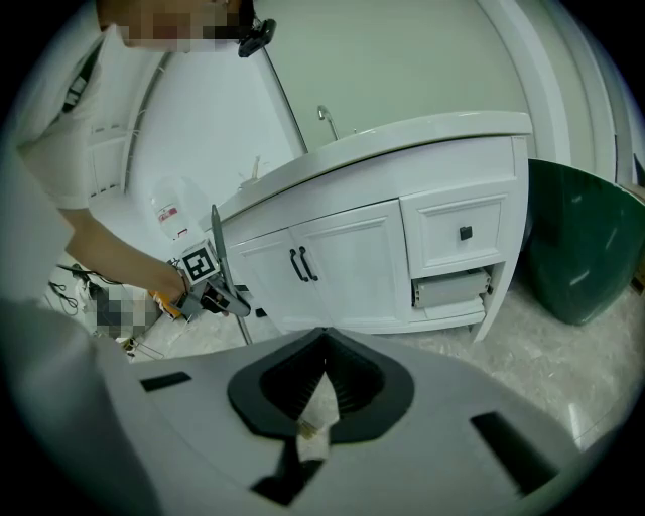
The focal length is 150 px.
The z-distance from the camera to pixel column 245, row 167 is 84.7 centimeters.
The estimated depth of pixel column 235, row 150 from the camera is 79.9 centimeters.
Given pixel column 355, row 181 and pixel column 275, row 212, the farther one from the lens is pixel column 275, row 212.
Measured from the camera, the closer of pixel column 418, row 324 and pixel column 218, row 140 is pixel column 418, row 324.
